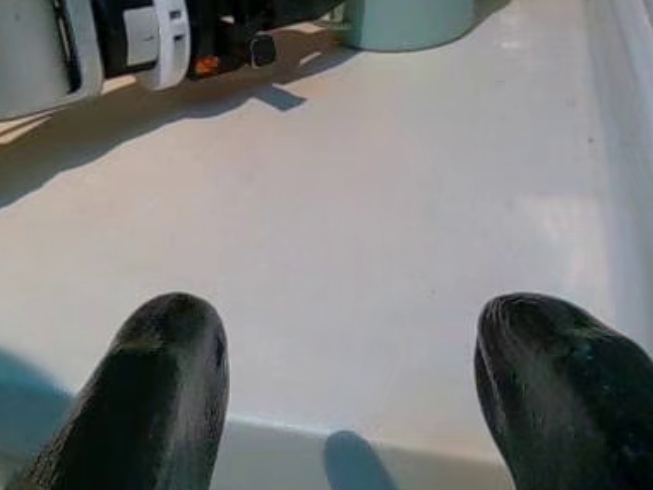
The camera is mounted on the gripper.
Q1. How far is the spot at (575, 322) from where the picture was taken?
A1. 3.3 inches

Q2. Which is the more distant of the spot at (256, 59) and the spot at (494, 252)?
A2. the spot at (256, 59)

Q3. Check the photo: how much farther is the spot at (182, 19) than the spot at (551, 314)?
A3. 7.6 inches

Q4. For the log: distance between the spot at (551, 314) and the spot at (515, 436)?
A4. 0.7 inches

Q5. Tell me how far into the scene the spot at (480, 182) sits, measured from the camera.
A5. 9.9 inches

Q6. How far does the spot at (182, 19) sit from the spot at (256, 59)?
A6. 1.6 inches

